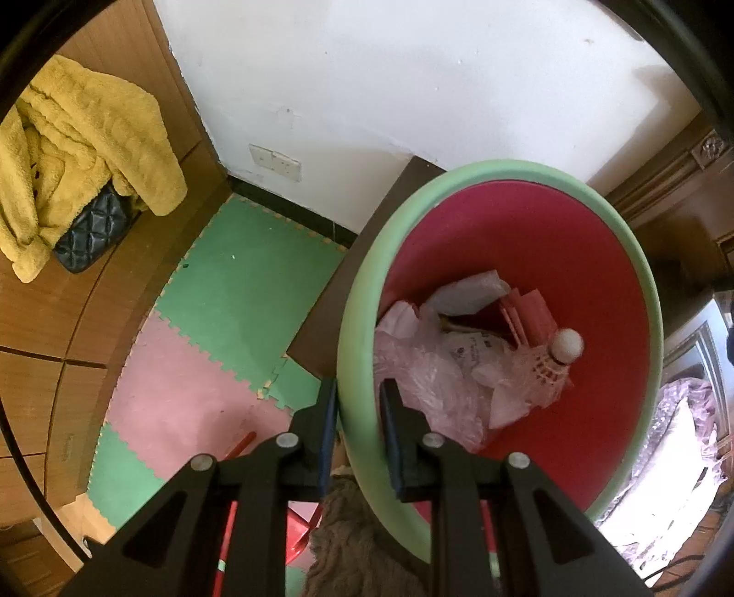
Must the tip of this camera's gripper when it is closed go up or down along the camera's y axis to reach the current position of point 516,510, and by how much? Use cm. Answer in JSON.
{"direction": "down", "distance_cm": 1.7}

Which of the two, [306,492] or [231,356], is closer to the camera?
[306,492]

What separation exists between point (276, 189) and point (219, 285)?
386mm

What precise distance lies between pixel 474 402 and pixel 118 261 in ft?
2.96

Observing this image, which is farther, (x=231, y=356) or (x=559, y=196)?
(x=231, y=356)

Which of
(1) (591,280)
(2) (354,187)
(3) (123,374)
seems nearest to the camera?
(1) (591,280)

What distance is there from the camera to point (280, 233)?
0.96 m

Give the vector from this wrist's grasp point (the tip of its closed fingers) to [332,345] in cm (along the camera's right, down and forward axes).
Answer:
(-3.0, 0.8, 23.3)

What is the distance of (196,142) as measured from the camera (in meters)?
0.63

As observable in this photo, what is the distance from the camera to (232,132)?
618 mm

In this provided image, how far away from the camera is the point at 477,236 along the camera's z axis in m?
0.23

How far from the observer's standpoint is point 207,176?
77.8 cm

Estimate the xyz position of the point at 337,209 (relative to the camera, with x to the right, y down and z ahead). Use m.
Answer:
(-0.052, -0.293, 0.762)

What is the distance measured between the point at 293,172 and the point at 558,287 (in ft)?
2.26

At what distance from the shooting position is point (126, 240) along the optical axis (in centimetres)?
58.5

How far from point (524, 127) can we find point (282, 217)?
2.853 feet

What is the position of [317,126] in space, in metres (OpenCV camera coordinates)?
(-0.078, -0.381, 0.482)

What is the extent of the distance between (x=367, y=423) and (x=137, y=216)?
83.9cm

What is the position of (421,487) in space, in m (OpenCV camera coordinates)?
(0.019, 0.049, 0.067)

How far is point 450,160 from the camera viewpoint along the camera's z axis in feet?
1.35

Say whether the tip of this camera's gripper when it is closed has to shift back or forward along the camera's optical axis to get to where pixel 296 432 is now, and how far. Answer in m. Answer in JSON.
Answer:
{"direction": "back", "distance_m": 0.041}

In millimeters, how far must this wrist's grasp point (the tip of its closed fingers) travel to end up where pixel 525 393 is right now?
214

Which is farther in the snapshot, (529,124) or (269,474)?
(529,124)

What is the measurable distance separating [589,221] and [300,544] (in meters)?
0.79

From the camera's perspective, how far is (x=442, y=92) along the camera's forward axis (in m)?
0.29

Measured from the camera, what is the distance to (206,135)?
0.65 metres

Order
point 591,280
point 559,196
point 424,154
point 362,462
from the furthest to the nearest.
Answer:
point 424,154, point 591,280, point 559,196, point 362,462
